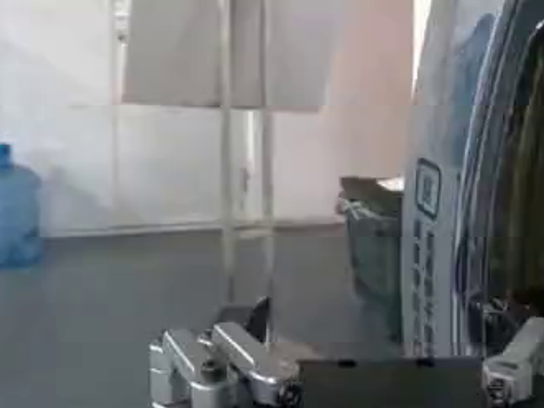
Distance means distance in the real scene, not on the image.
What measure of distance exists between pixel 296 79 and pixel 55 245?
1.55 metres

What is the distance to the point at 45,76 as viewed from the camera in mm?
2519

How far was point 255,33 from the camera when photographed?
4.169 feet

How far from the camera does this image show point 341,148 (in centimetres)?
268.8

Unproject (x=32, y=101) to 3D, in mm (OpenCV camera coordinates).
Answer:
(-1029, -450, 2516)

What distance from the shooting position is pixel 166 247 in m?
2.44

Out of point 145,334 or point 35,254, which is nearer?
point 145,334

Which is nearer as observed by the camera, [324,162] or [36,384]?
[36,384]

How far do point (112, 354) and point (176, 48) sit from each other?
729mm

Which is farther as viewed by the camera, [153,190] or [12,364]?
[153,190]

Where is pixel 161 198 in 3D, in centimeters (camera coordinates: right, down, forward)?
(-50.8, -3.1, 268.3)

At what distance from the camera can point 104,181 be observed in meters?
2.62

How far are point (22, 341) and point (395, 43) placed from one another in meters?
2.07

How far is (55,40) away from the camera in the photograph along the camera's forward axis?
2.51 meters

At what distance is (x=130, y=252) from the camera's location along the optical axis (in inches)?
93.39

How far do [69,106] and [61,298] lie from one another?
1.10 metres

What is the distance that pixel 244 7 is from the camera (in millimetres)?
1240

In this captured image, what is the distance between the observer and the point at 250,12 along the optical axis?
125.1cm

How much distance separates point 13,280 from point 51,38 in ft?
3.68

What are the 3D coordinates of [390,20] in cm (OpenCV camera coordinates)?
(59.5, -91.9, 264.1)

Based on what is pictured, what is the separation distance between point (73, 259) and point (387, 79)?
1.64 metres
